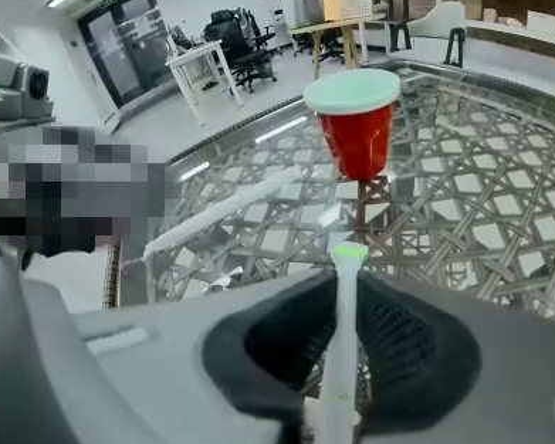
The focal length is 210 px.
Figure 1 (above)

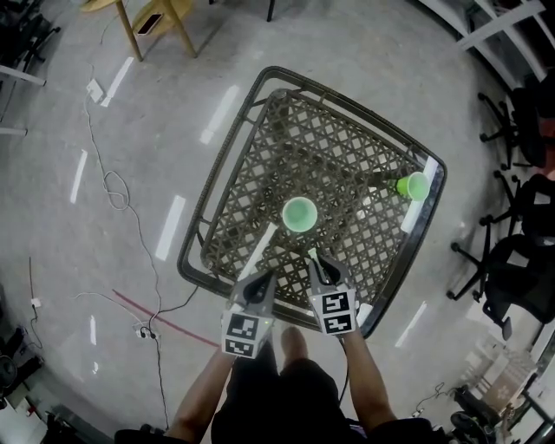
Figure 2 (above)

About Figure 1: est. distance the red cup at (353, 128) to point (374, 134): 0.7 inches
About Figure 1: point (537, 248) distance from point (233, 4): 237.7 inches
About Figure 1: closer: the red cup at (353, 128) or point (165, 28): the red cup at (353, 128)
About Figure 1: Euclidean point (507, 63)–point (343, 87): 102.5 inches
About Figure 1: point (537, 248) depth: 3.6 inches
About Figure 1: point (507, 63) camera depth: 34.8 inches
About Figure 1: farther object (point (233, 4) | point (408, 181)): point (233, 4)
